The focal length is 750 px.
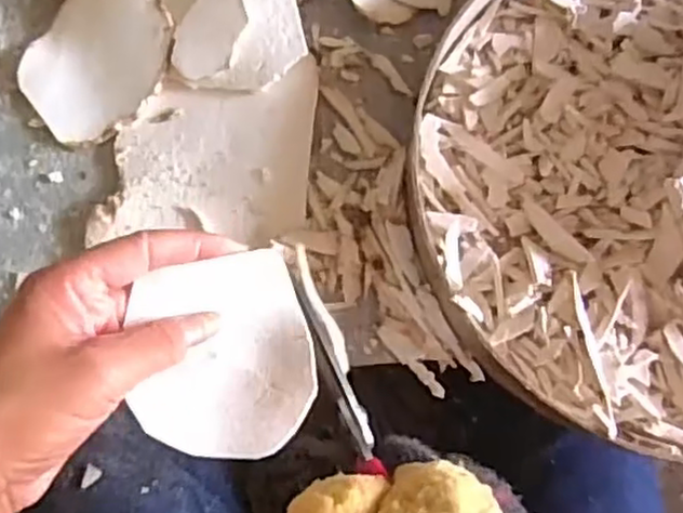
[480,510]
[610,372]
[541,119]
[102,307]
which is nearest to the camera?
[480,510]

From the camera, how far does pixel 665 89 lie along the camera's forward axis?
0.386 meters

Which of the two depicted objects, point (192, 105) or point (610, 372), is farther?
point (192, 105)

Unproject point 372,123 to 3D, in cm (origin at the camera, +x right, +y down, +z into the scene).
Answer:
(1.9, -7.9, 44.1)

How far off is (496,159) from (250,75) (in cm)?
15.0

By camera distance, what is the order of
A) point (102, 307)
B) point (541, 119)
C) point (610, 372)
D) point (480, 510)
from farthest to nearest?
1. point (541, 119)
2. point (610, 372)
3. point (102, 307)
4. point (480, 510)

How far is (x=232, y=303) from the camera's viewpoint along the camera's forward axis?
335 mm

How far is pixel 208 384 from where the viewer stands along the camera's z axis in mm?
325

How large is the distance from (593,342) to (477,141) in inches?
4.92

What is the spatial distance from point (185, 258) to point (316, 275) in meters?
0.104

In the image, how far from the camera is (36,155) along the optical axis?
1.457 ft

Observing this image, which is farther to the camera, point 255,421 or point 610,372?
point 610,372

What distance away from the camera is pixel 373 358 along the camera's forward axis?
16.08 inches

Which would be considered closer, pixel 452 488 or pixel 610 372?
pixel 452 488

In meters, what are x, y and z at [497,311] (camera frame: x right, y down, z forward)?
(0.082, 0.028, 0.386)

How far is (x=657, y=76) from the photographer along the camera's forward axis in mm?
390

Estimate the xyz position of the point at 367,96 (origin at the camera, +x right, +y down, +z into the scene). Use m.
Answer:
(0.017, -0.097, 0.448)

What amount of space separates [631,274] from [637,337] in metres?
0.032

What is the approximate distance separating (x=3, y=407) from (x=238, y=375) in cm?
9.1

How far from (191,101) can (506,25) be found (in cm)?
19.2

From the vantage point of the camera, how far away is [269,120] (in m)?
0.431

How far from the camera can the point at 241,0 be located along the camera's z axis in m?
0.429

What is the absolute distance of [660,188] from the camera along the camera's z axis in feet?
1.213
